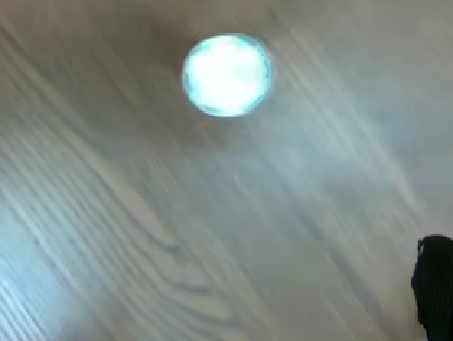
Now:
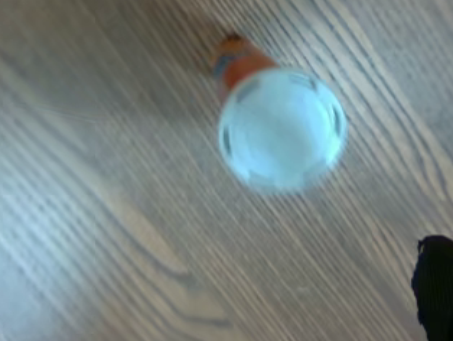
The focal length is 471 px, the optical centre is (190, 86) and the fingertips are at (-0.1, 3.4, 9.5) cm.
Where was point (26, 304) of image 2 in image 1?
[39, 271]
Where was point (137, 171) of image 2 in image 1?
[133, 155]
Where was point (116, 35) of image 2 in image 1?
[120, 48]
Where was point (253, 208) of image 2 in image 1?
[226, 187]
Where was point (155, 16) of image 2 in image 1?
[156, 35]
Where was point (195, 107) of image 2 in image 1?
[181, 106]
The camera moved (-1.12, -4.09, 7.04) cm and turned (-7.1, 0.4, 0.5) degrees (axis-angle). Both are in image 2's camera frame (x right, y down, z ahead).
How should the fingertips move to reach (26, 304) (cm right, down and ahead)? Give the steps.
In image 1: (39, 271)
Lens distortion: small
Corrected for the turn = (39, 271) rotated by (7.1, -0.4, -0.5) degrees = (43, 208)
Disparity in y = 208 - 304 = -96 px
Pixels from centre = 208 - 86 = 122 px
Depth = (focal length × move down - pixels from centre × move ahead) / disparity = (471 × (-4.09) - 122 × 7.04) / (-96) = (-1926.39 - 858.88) / (-96) = -2785.27 / (-96) = 29.0 cm
Right of the camera = (x - centre x) × depth / focal length = (26 - 190) × 29.0 / 471 = -10.1 cm
Down from the camera = (y - centre y) × depth / focal length = (304 - 86) × 29.0 / 471 = 13.4 cm
Offset = (right, down, depth) - fingertips = (-10.1, 13.4, 29.0) - (-0.1, 3.4, 9.5) = (-10.0, 10.0, 19.5) cm
Between the fingers? no
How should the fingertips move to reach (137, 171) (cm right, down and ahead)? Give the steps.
In image 1: (133, 155)
Lens distortion: small
Corrected for the turn = (133, 155) rotated by (7.1, -0.4, -0.5) degrees = (131, 97)
Disparity in y = 97 - 171 = -74 px
Pixels from centre = 97 - 86 = 11 px
Depth = (focal length × move down - pixels from centre × move ahead) / disparity = (471 × (-4.09) - 11 × 7.04) / (-74) = (-1926.39 - 77.44) / (-74) = -2003.83 / (-74) = 27.1 cm
Right of the camera = (x - centre x) × depth / focal length = (137 - 190) × 27.1 / 471 = -3.0 cm
Down from the camera = (y - centre y) × depth / focal length = (171 - 86) × 27.1 / 471 = 4.9 cm
Offset = (right, down, depth) - fingertips = (-3.0, 4.9, 27.1) - (-0.1, 3.4, 9.5) = (-2.9, 1.5, 17.6) cm
Between the fingers? no
